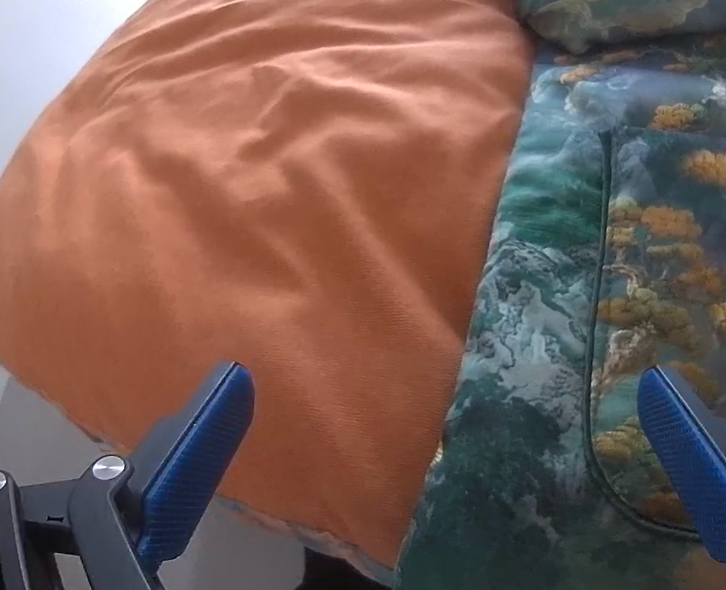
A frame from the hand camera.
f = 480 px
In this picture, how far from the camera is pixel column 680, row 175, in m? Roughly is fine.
Looks like 0.13 m.

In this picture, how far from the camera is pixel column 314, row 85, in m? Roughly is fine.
Looks like 0.22 m.

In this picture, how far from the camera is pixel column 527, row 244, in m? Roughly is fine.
Looks like 0.15 m.

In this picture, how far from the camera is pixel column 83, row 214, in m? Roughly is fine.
Looks like 0.24 m.

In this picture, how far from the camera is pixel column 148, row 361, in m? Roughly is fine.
Looks like 0.18 m.

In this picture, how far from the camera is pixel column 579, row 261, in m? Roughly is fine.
Looks like 0.13 m.

